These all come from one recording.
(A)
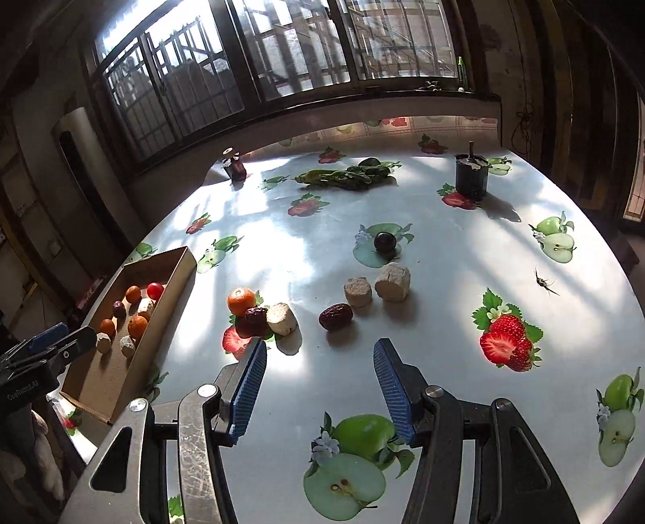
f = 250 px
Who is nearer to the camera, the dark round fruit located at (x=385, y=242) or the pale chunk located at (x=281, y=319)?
The pale chunk is nearer.
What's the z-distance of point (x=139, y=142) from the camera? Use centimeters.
It's roughly 149.4 centimetres from the lens.
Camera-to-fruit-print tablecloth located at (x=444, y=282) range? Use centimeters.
Roughly 23.8 centimetres from the viewpoint.
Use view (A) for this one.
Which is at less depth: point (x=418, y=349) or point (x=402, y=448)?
Point (x=402, y=448) is the nearer one.
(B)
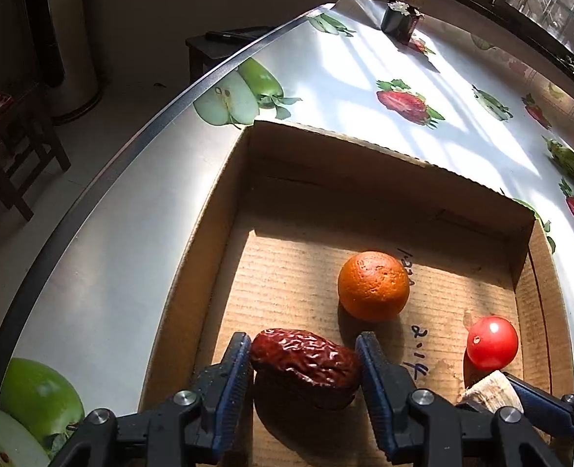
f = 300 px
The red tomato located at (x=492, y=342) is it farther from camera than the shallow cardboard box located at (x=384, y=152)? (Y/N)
N
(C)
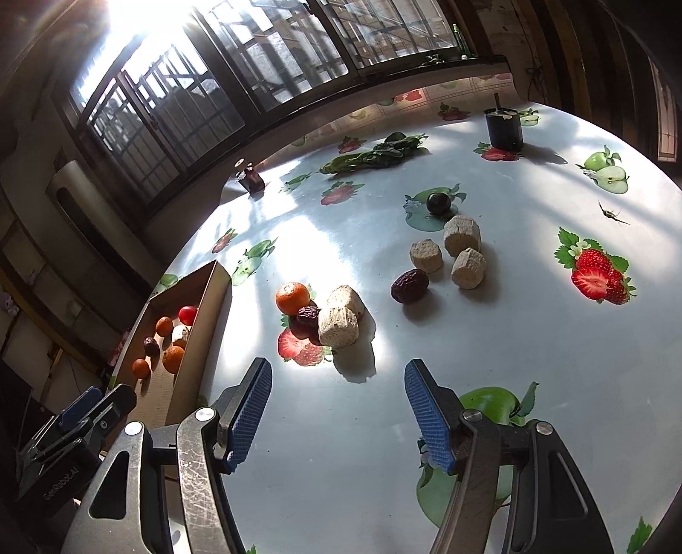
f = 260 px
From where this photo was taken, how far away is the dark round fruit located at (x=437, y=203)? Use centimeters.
The dark round fruit located at (x=437, y=203) sits about 25.0 centimetres away.
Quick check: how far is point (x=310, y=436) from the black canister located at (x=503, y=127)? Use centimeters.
That's roughly 44.3 centimetres.
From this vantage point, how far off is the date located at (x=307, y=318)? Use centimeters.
Roughly 22.3 centimetres from the viewpoint.
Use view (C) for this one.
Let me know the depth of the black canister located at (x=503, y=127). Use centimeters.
It's about 26.5 centimetres away.
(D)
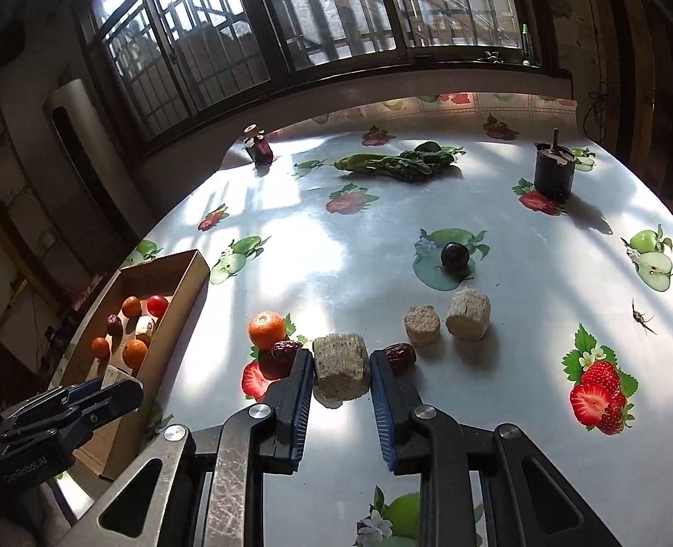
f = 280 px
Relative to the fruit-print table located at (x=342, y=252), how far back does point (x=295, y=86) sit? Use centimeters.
Depth difference is 80.4 centimetres.
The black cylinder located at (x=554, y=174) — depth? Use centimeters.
Close to 26.0 centimetres.
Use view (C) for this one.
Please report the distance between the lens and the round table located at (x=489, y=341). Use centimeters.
Its depth is about 15.3 centimetres.
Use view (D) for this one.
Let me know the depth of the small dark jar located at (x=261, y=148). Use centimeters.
The depth is 63.1 centimetres.
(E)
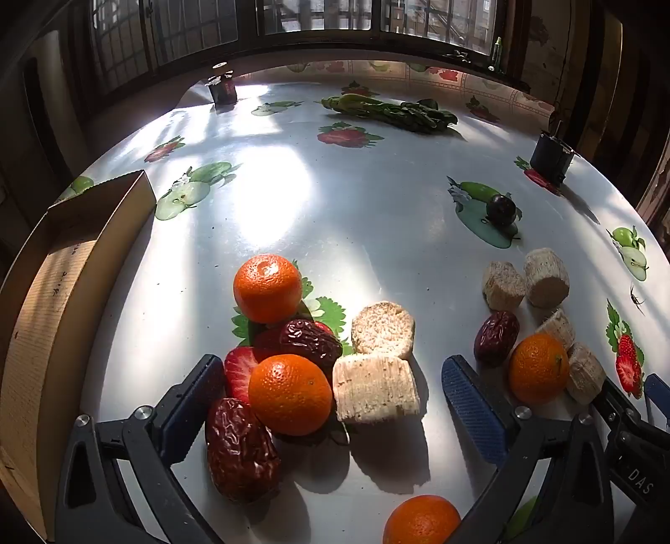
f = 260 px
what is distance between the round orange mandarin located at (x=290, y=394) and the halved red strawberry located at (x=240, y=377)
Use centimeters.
Just about 3.9 centimetres.
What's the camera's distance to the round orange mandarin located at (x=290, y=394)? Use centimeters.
Depth: 8.2 centimetres.
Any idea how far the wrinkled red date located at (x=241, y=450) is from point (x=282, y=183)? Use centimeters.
Somewhere around 18.9 centimetres.
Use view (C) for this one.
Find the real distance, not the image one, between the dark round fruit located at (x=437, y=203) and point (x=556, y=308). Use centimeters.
It comes to 16.2 centimetres.
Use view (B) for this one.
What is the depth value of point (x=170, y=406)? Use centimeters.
It's about 7.0 centimetres away.
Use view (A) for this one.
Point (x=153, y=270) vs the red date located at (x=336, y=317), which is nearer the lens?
The red date located at (x=336, y=317) is the nearer one.
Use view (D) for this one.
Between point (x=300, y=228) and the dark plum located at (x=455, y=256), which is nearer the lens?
Should be the dark plum located at (x=455, y=256).
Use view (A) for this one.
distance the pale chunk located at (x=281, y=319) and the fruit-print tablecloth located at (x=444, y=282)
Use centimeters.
It comes to 17.1 centimetres.
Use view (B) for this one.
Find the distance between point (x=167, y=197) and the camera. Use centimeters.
It's 14.9 centimetres away.
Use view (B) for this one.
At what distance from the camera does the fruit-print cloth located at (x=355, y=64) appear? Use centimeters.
30.4 centimetres, roughly.
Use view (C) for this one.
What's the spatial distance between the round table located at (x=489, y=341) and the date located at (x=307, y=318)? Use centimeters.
Straight line: 14.6 centimetres.
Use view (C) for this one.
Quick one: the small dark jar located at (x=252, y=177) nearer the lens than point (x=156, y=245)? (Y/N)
Y
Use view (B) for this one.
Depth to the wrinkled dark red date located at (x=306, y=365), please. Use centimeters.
9.8 centimetres.
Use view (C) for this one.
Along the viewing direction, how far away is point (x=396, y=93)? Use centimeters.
The camera is 93.7 centimetres from point (x=396, y=93).
